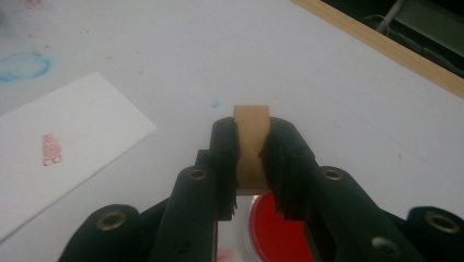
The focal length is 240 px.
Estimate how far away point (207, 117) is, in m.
0.25
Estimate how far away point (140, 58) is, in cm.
28.2
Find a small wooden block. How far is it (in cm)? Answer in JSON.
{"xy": [250, 143], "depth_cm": 10.1}
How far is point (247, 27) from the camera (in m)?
0.35
